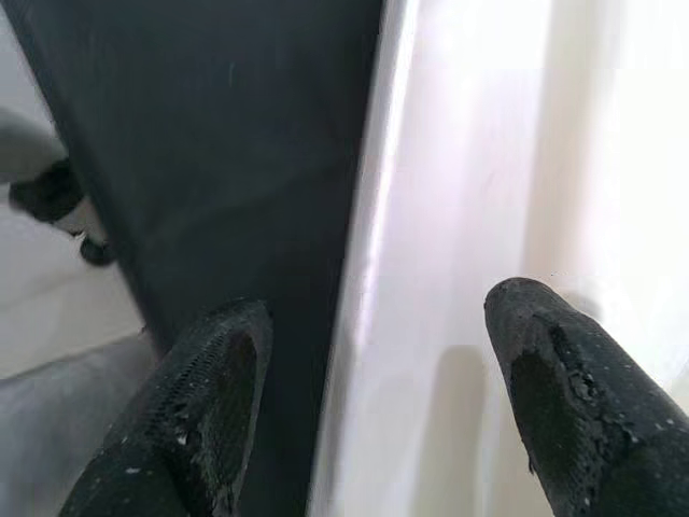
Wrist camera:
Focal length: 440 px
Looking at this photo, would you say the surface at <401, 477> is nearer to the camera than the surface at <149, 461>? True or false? false
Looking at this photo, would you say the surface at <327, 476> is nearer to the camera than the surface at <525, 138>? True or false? true
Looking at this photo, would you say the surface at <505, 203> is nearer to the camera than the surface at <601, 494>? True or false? false
